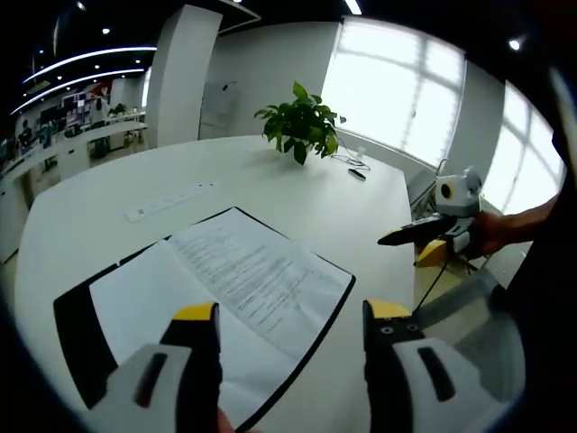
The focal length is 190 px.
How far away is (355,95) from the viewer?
1930 millimetres

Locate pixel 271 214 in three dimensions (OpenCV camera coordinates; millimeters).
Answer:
(-46, -6, 461)

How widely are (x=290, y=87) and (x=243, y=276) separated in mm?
2723

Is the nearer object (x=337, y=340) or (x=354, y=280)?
(x=337, y=340)

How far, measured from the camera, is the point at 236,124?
2824 millimetres

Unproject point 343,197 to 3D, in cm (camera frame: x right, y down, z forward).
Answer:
(18.4, -6.9, 65.2)

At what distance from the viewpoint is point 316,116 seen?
2.523 feet

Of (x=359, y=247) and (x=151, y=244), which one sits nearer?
(x=151, y=244)

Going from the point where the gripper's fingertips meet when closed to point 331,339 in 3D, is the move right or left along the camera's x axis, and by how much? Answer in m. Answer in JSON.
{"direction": "right", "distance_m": 0.053}

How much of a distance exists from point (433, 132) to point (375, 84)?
0.912m

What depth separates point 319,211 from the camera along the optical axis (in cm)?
52.5

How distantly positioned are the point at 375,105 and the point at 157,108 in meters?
2.838

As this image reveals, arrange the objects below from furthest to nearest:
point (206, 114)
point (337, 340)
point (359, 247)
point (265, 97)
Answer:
point (206, 114)
point (265, 97)
point (359, 247)
point (337, 340)

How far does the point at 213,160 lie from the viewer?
0.723 meters

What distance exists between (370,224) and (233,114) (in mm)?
3080

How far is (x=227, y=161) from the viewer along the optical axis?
74.1cm

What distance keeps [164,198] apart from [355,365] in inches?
21.14

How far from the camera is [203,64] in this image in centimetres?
188.5

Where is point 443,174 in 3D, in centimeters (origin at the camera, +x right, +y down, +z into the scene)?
(181.1, -49.9, 168.3)

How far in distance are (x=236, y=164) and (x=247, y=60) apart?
2.876 metres

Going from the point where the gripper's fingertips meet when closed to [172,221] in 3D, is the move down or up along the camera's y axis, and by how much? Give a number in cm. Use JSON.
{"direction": "up", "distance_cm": 4.8}

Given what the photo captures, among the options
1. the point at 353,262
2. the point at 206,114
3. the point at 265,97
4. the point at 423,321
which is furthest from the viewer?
the point at 206,114

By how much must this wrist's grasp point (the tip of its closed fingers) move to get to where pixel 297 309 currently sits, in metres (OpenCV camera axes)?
(0.007, 0.073, 0.129)

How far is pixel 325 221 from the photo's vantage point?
0.484m

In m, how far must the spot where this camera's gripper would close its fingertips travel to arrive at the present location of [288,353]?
0.129

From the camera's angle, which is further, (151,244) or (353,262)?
(353,262)

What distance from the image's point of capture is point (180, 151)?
2.538 feet
